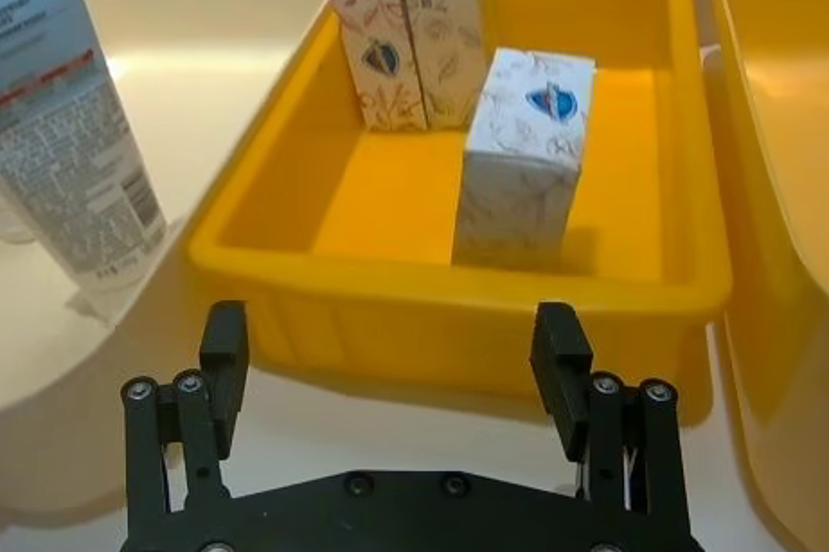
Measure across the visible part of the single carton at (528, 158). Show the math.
True span: about 3.4 cm
Edges: (466, 148), (582, 168)
Span in the image = sqrt((582 - 466)^2 + (168 - 148)^2) = 118 px
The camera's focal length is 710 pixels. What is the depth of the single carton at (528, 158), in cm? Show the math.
Distance from the camera = focal length * true span / span in the image = 710 * 3.4 / 118 = 20.5 cm
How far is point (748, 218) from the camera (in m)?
0.20
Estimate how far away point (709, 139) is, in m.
0.25
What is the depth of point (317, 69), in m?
0.34
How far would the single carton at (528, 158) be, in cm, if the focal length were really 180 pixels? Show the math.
Distance from the camera = focal length * true span / span in the image = 180 * 3.4 / 118 = 5.2 cm
